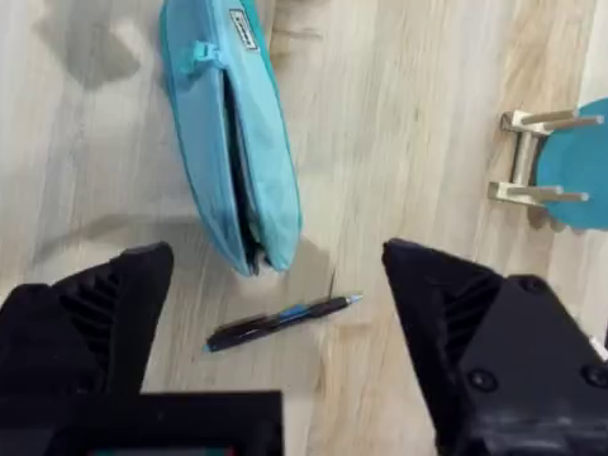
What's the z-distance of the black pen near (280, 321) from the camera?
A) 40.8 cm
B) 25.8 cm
A
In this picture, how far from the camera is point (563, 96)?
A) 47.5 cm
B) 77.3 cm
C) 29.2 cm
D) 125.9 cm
A
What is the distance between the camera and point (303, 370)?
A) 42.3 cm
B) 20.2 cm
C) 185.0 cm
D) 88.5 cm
A
